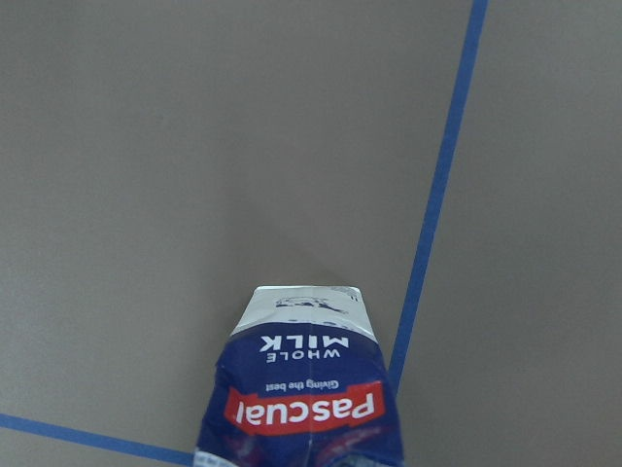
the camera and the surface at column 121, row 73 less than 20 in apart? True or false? true
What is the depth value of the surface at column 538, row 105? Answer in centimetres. about 29.9 cm
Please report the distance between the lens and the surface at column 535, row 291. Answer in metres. about 0.311 m
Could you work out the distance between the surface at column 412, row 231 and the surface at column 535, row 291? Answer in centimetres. about 9.4 cm
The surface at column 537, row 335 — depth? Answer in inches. about 12.4 in
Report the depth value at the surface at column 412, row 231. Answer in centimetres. about 30.9 cm
